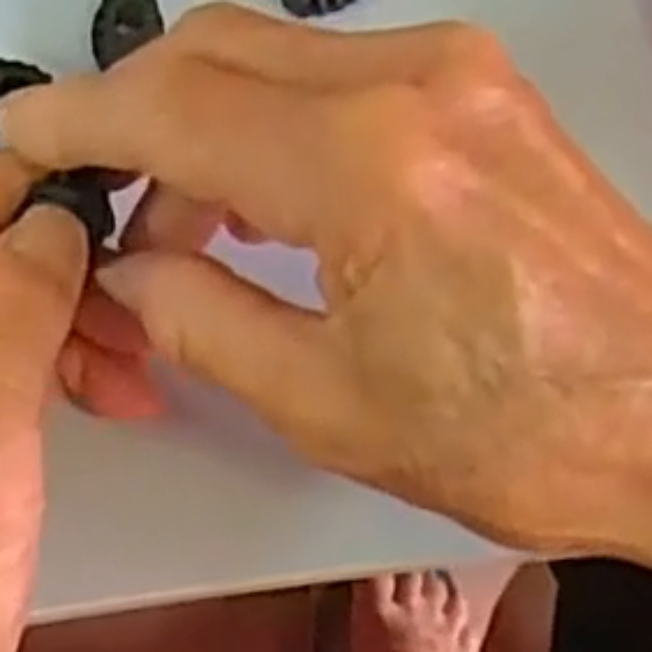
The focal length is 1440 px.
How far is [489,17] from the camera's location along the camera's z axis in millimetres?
356

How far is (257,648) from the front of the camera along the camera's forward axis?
1.017 meters

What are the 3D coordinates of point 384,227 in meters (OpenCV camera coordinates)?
(0.009, -0.015, 0.219)

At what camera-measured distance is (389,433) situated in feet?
0.764

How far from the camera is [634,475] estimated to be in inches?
8.93

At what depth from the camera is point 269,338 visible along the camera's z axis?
0.820ft

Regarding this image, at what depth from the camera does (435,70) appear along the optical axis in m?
0.230

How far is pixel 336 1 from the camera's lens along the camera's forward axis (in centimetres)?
34.7

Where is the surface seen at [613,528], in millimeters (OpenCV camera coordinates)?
(45, 32, 230)

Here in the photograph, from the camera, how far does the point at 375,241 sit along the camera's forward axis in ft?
0.723

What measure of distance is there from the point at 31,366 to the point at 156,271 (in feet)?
0.094

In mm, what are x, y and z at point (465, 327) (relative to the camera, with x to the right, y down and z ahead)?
(21, 0, 223)

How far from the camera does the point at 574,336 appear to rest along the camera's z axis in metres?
0.225
